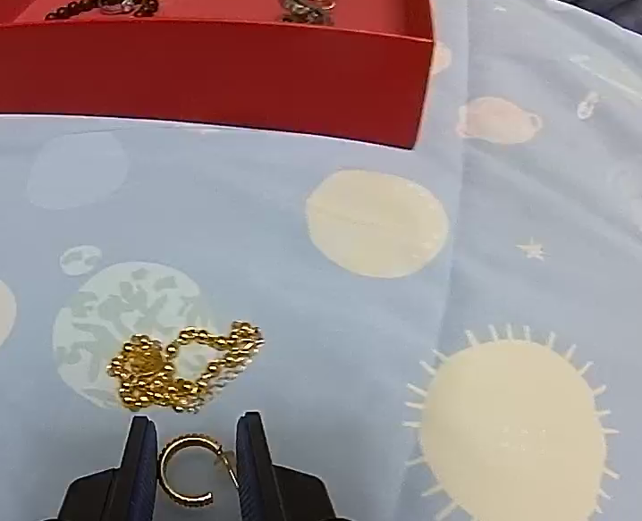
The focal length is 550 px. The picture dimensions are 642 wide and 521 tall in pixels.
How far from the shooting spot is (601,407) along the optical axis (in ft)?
0.501

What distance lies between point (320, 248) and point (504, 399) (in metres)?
0.076

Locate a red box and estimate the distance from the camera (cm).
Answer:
(158, 75), 20.1 cm

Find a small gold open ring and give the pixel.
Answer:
(187, 473)

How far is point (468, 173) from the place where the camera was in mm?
210

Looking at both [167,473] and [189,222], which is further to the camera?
[189,222]

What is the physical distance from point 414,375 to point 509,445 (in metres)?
0.035

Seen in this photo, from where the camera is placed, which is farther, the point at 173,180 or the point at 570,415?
the point at 173,180

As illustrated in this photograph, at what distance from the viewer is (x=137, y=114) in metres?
0.218

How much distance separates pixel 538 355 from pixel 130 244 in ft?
0.455

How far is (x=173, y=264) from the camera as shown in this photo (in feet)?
0.569

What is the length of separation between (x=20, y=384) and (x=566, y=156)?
0.740 feet

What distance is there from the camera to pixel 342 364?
6.17 inches

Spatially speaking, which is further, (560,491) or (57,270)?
(57,270)

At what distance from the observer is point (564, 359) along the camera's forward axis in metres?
0.162

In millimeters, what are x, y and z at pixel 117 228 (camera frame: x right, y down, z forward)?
(-70, -12, 181)

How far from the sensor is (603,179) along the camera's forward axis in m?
0.213

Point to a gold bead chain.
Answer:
[185, 365]

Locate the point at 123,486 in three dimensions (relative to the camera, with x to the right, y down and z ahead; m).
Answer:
(-0.034, 0.041, 0.088)

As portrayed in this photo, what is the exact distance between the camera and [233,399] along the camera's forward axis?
147 millimetres
